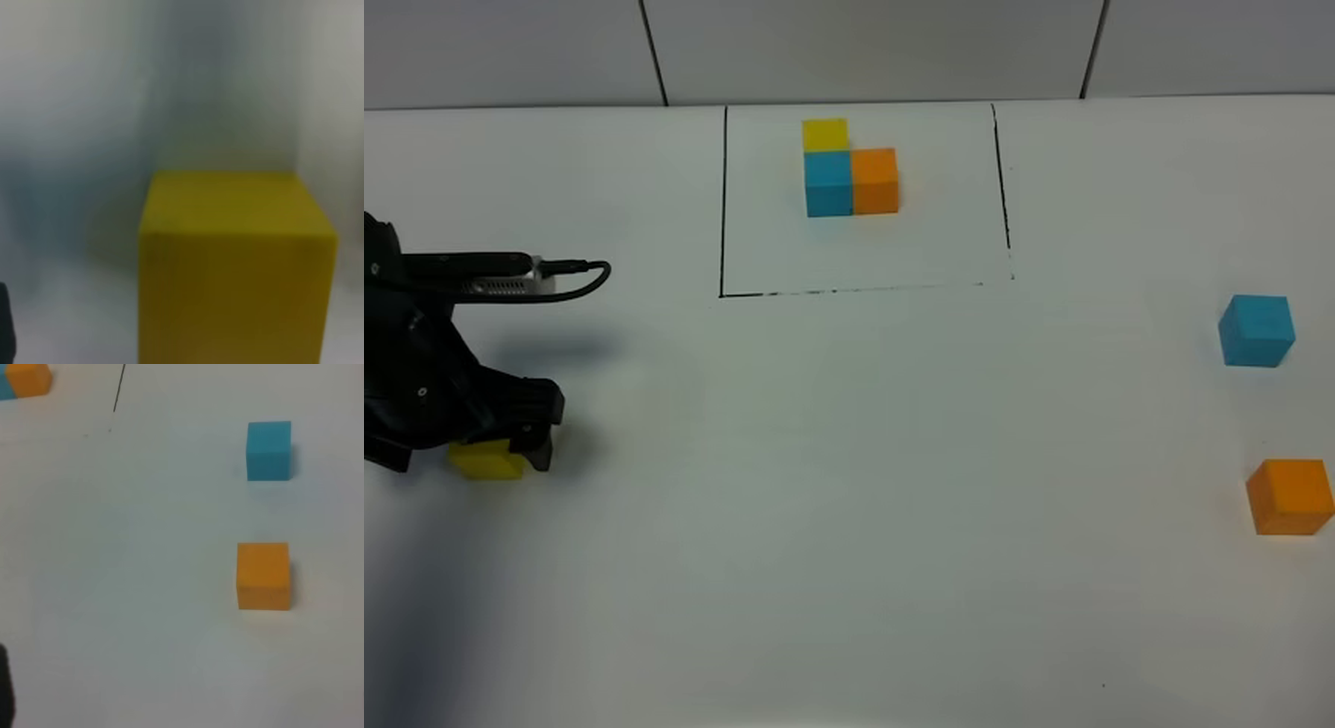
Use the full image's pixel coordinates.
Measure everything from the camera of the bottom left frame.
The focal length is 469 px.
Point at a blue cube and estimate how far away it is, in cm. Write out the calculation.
Location: (269, 448)
Endpoints: (268, 422), (268, 480)
Size in the image = 480 - 422 = 58 px
Actual size: about 5.5 cm
Depth = focal length * actual size / size in the image = 469 * 5.5 / 58 = 44.5 cm
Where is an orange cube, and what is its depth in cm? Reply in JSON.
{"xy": [261, 576], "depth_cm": 36.0}
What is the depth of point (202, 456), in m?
0.501
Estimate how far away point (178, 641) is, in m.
0.378
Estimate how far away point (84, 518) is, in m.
0.475
